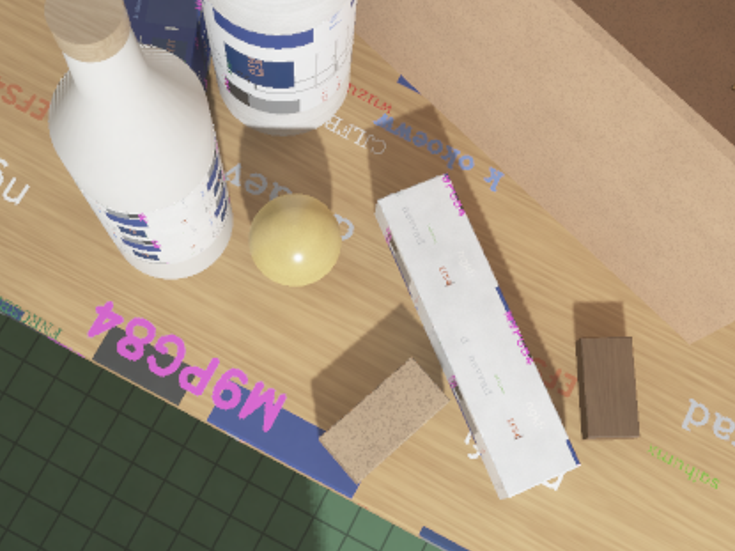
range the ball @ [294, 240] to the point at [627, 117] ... 211 mm.
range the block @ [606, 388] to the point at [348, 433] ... 161 mm.
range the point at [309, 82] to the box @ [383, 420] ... 204 mm.
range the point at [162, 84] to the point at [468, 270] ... 254 mm.
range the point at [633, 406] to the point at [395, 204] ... 191 mm.
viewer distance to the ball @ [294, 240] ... 676 mm.
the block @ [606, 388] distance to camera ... 704 mm.
